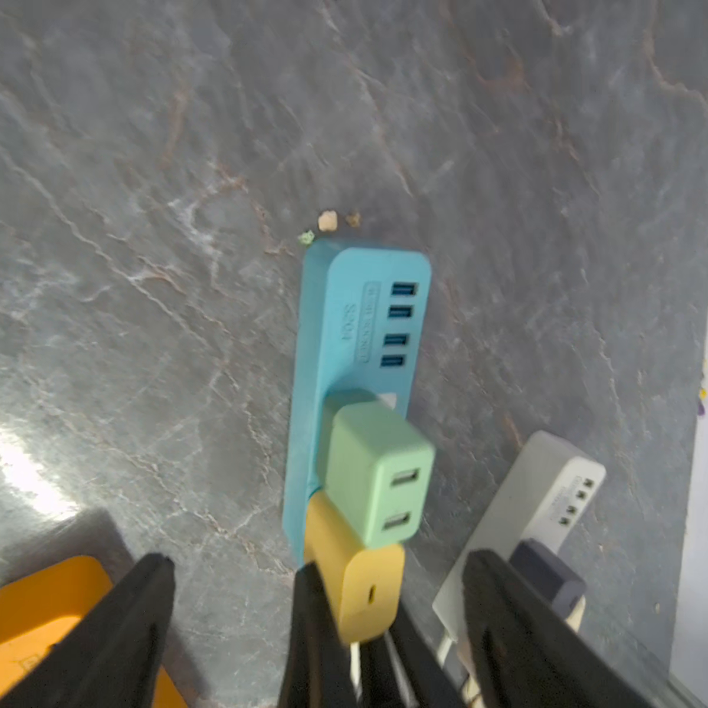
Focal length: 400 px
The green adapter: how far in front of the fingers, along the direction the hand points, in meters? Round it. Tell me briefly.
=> It's 0.03 m.
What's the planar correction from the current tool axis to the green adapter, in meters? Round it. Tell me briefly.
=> Translate 0.02 m to the right and 0.00 m up.
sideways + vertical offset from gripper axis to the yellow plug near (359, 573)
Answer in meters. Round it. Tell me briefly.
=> Go 0.02 m to the right and 0.03 m down.
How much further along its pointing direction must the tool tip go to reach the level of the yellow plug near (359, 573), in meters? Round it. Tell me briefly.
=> I'd say 0.02 m.
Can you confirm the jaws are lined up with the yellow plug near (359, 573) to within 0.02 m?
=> no
